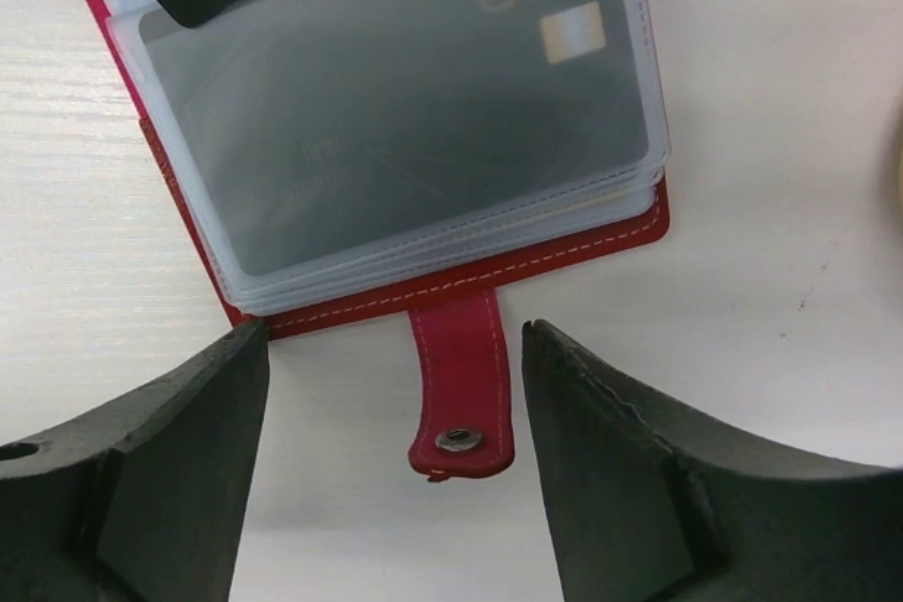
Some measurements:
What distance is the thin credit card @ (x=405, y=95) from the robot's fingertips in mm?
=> Approximately 57 millimeters.
